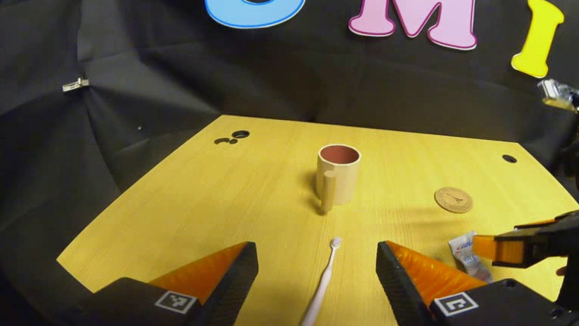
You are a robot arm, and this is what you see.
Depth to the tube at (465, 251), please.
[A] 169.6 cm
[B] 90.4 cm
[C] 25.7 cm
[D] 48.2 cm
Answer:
[C] 25.7 cm
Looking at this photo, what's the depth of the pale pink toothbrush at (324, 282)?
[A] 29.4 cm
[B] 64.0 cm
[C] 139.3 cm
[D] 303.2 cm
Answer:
[A] 29.4 cm
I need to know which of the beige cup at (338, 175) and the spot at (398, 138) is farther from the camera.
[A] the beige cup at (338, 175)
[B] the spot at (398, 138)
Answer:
[B] the spot at (398, 138)
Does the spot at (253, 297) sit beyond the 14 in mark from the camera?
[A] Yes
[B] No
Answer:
[B] No
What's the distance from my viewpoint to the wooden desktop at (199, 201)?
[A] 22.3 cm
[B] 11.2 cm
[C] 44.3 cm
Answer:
[C] 44.3 cm
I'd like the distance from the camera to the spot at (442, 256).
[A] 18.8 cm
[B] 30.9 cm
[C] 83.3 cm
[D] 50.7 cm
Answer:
[B] 30.9 cm
